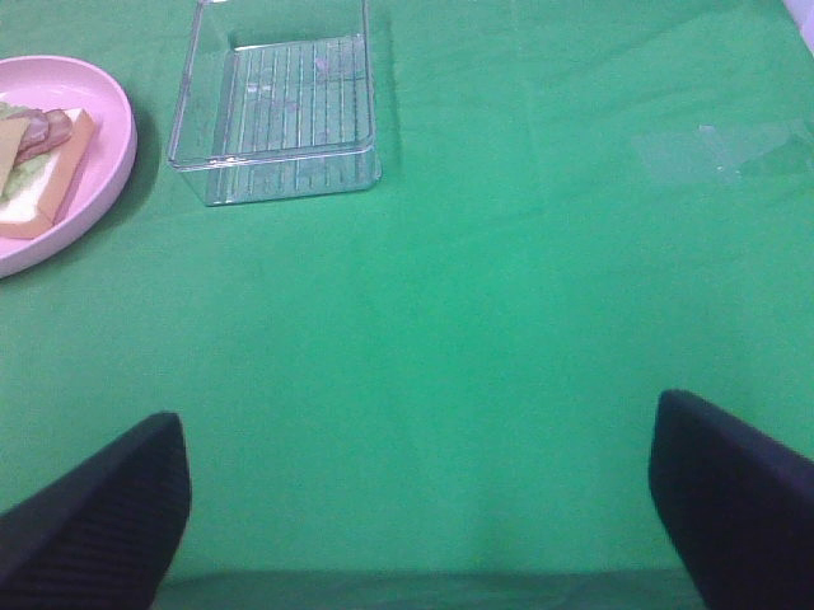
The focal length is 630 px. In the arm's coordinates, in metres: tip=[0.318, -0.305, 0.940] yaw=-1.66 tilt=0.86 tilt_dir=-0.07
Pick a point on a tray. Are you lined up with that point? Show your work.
Tray: pixel (285, 108)
Spot straight below the gripper: (404, 555)
Offset right in the image ≈ -0.090 m
Offset up in the image ≈ 0.319 m
Image right, in the arm's axes = (cos(yaw), sin(yaw)) = (cos(-1.66), sin(-1.66)) = (-0.089, -0.996)
Image up, in the arm's axes = (-sin(yaw), cos(yaw)) = (0.996, -0.089)
Move = offset right · image right + offset up · image up = -0.090 · (-0.089, -0.996) + 0.319 · (0.996, -0.089) = (0.326, 0.061) m
Target = tip + move = (0.318, -0.305) + (0.326, 0.061) = (0.644, -0.244) m
Length of the move = √(0.326² + 0.061²) = 0.332 m
Lined up (within 0.02 m)? 0.332 ≥ 0.02, so no
